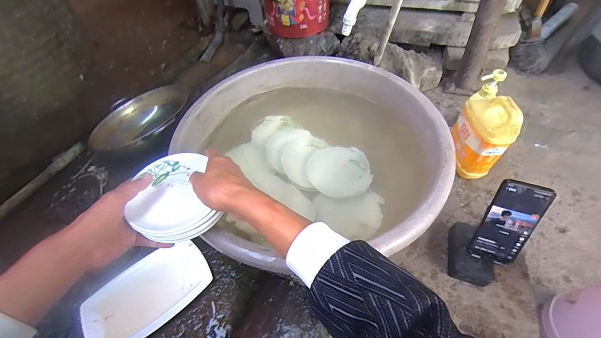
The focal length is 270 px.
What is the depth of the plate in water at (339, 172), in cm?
65.0
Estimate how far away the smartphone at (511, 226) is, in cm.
48.0
